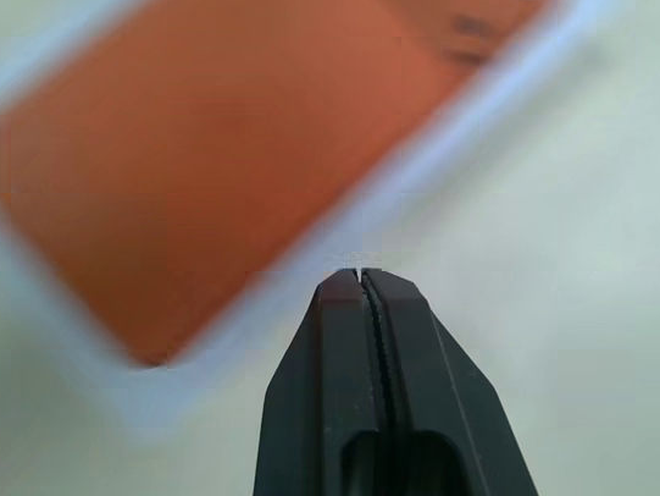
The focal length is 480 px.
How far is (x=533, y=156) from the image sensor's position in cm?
15.9

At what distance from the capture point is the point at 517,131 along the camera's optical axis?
159 mm

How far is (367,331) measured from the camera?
7.5 cm

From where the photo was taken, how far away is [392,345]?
0.069 m

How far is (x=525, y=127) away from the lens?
0.523 feet

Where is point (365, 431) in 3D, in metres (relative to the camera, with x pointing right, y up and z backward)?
(0.004, -0.022, -0.057)

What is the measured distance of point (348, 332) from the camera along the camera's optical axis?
0.070 metres

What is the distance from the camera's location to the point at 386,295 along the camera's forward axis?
0.257ft

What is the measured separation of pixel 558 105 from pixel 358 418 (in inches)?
5.63

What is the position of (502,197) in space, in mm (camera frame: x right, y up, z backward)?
(56, 16, -157)

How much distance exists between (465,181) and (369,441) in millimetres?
114

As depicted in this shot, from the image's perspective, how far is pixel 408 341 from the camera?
69 millimetres

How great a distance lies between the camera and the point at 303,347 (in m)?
0.070

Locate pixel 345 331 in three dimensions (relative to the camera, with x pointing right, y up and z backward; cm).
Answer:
(0.2, -1.2, -7.0)
